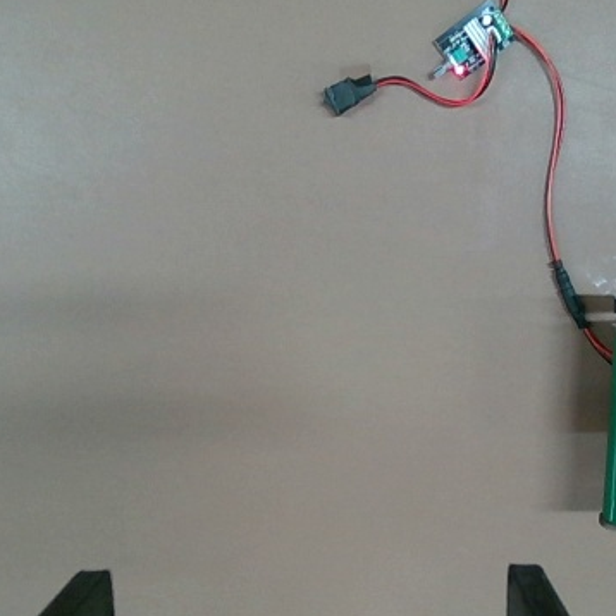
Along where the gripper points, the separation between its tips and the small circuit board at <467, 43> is 35.0 centimetres.
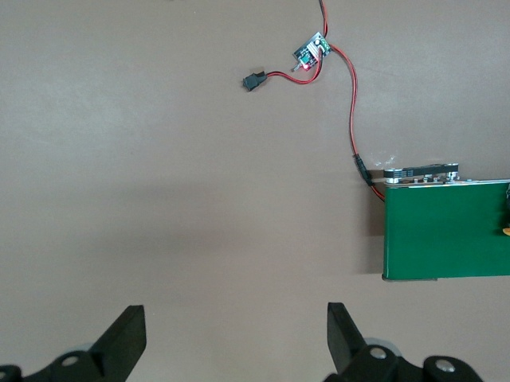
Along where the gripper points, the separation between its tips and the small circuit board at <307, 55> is 34.4 centimetres.
